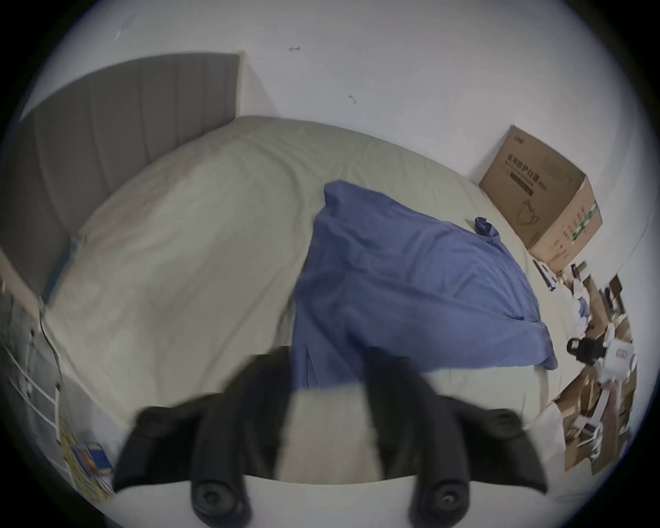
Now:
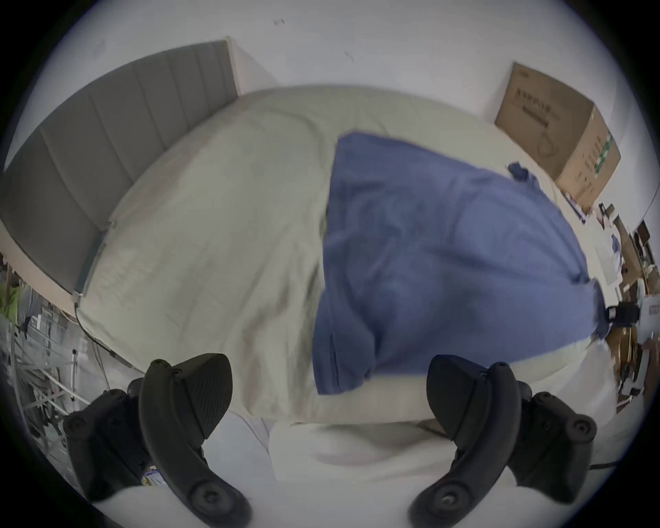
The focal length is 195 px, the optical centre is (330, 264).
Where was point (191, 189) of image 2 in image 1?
[160, 232]
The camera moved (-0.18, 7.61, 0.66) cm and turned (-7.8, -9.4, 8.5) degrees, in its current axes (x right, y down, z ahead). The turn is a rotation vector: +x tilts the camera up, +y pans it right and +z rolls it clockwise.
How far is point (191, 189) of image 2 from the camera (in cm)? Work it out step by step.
In image 1: (160, 232)
Lens distortion: too large to triangulate
Depth ≈ 25.5 cm
